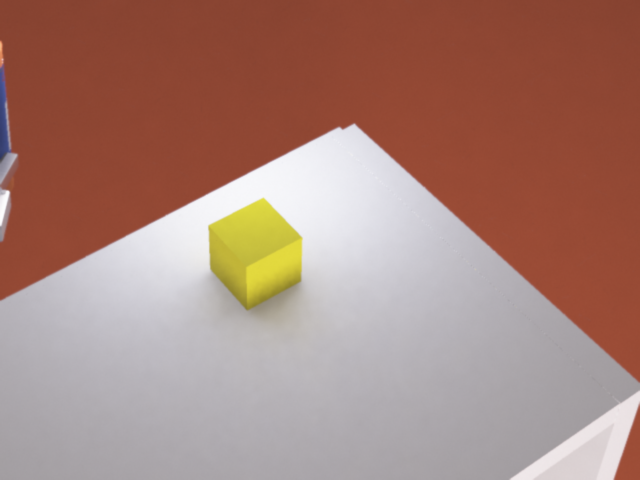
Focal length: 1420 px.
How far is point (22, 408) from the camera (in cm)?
71.9
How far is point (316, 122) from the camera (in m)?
2.75
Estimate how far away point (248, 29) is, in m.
2.93
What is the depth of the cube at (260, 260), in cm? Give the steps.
Actual size ≈ 5.0 cm
Edges: (234, 212), (278, 293)
Size in pixels = √((278 - 234)² + (293 - 212)²) = 92 px
Distance = focal length · actual size / size in pixels = 1420 · 5.0 / 92 = 77.2 cm
